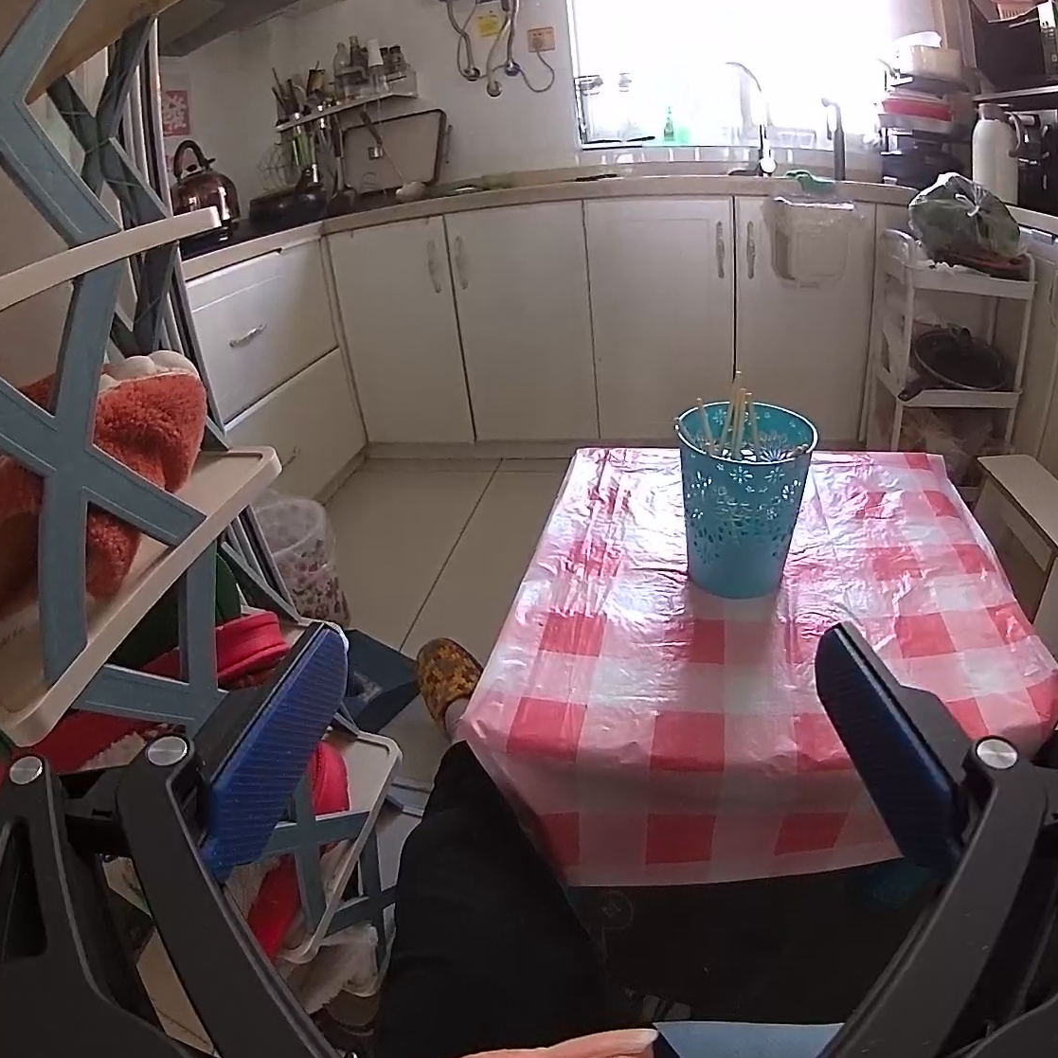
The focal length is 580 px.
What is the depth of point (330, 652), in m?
0.10
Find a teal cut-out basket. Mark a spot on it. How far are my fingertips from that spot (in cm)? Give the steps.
Where the fingertips would meet: pixel (576, 616), depth ≈ 13.1 cm
Teal cut-out basket: pixel (742, 500), depth ≈ 48.2 cm
Ahead = object depth − fingertip depth = 48.2 − 13.1 = 35.1 cm
Right of the fingertips ≈ 14.0 cm
Down from the fingertips ≈ -0.4 cm
Straight-line distance = √(ahead² + right² + down²) = √(35.1² + 14.0² + (-0.4)²) = 37.8 cm
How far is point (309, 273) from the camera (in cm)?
141.8
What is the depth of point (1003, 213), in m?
0.94
